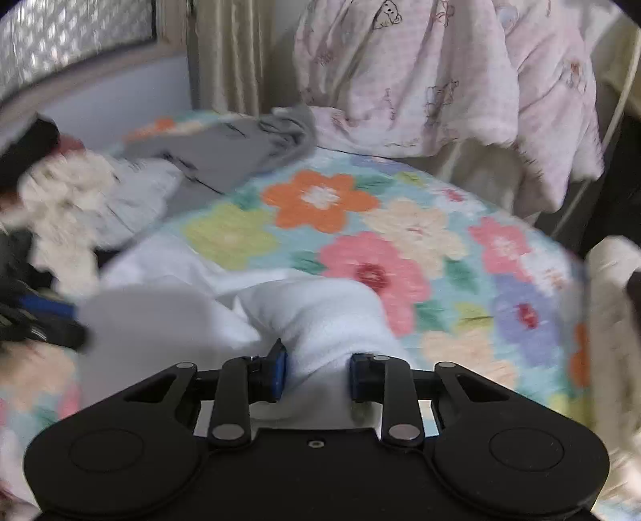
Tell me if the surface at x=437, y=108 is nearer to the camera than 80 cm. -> yep
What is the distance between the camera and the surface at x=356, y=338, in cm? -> 12.0 cm
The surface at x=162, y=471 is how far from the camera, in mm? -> 41 mm
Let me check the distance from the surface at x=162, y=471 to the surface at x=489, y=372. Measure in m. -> 0.372 m
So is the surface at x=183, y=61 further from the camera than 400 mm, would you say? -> yep
